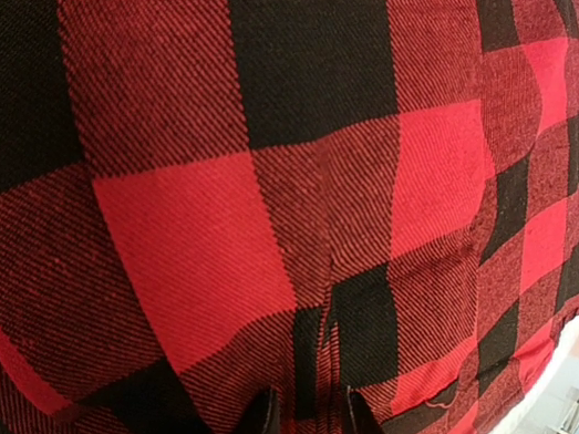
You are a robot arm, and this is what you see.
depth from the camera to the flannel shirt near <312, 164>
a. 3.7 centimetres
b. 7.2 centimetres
b. 7.2 centimetres
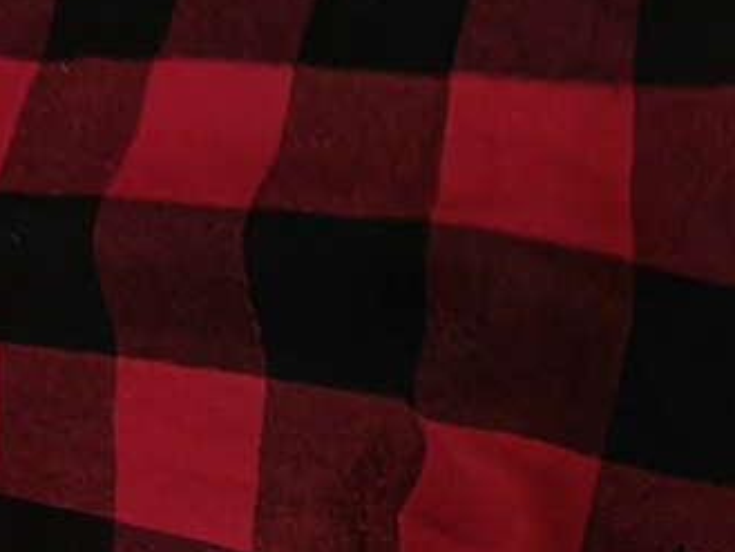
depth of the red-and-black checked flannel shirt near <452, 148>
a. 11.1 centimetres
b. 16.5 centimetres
b. 16.5 centimetres
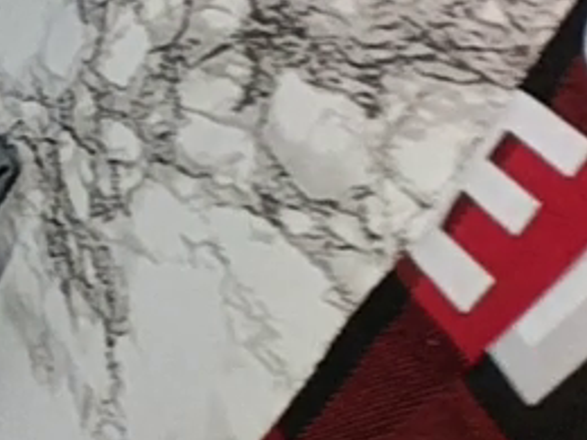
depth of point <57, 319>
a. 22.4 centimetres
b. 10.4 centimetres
a. 22.4 centimetres
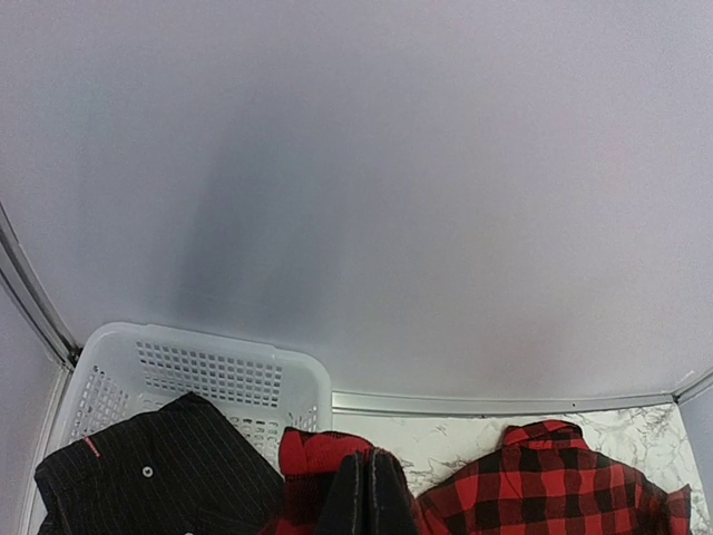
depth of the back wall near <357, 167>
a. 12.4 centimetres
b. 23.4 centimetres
b. 23.4 centimetres
